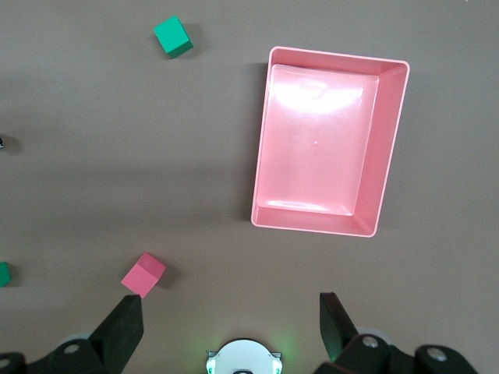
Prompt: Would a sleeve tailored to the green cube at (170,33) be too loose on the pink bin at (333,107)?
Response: no

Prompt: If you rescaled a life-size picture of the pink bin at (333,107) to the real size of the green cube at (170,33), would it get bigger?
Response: no

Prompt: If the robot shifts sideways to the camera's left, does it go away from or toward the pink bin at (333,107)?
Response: away from

